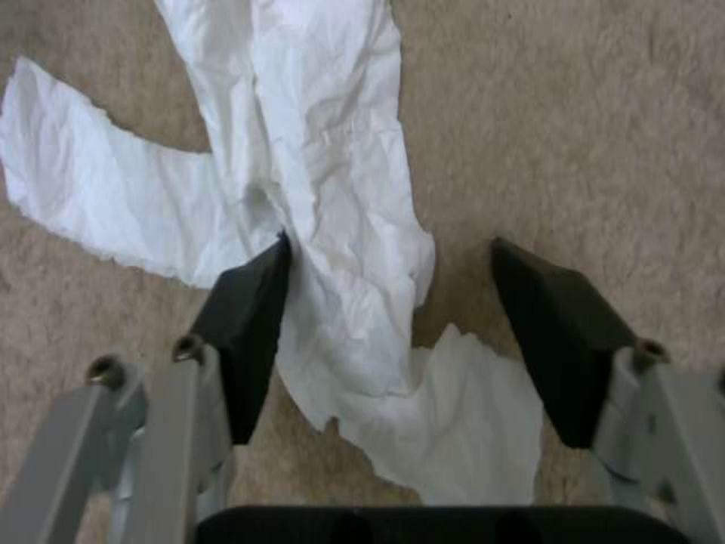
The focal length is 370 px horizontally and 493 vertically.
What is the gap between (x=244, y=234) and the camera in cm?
12.5
